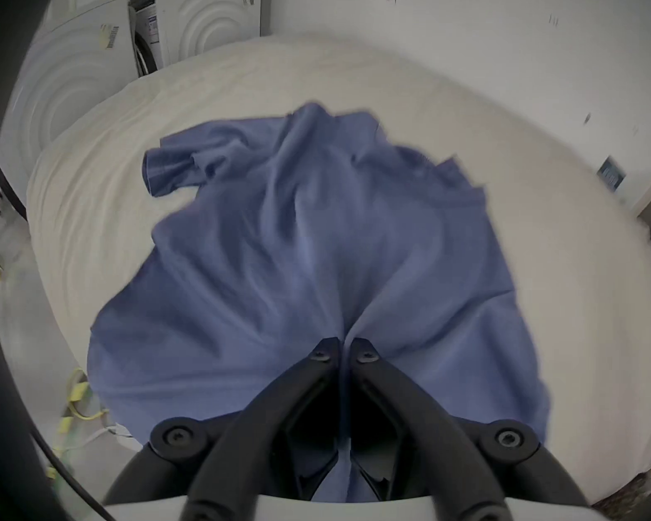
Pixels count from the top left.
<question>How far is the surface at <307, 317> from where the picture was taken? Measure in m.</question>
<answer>0.158</answer>
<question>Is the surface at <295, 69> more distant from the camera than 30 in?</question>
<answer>no</answer>
